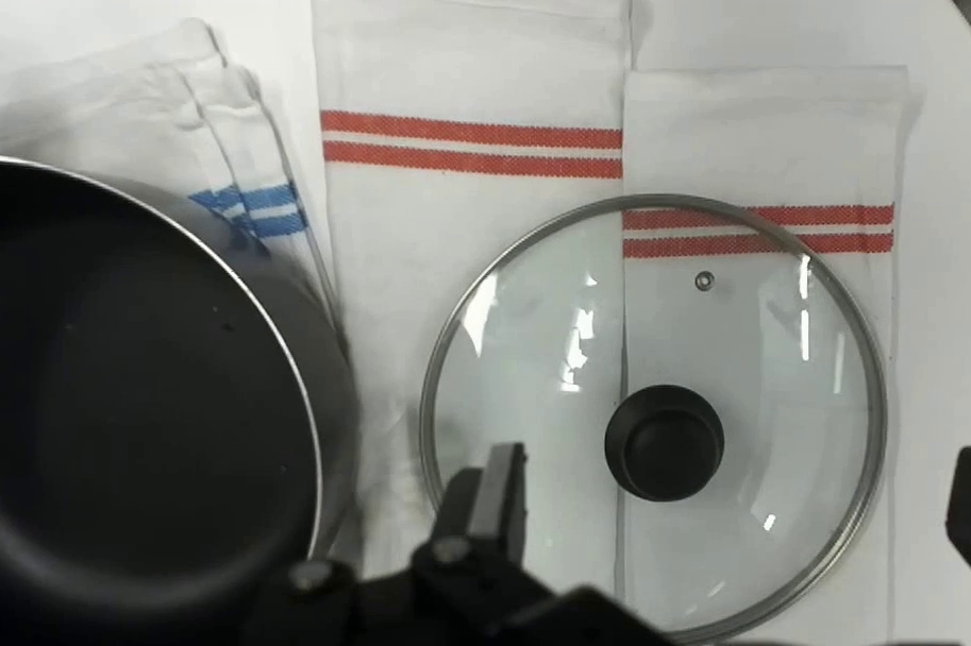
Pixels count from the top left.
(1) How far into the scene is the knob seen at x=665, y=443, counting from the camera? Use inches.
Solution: About 14.9 in
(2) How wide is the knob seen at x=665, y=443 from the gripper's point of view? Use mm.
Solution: About 59 mm
